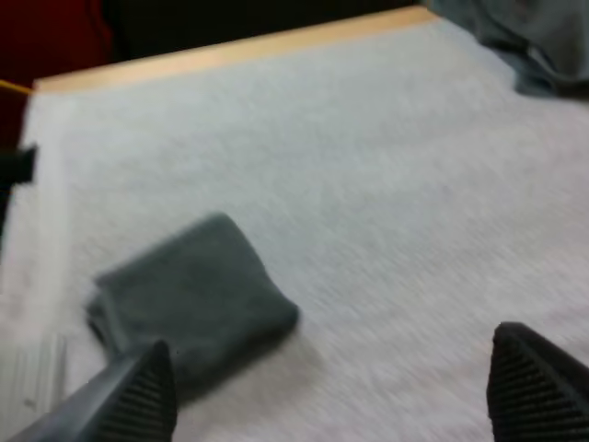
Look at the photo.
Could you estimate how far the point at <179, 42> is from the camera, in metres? 1.09 m
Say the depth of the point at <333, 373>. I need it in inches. 17 in
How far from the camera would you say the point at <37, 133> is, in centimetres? 69 cm
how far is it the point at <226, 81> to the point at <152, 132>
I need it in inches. 5 in
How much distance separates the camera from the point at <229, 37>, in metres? 1.02 m
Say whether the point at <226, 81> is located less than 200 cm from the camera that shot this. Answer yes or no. yes
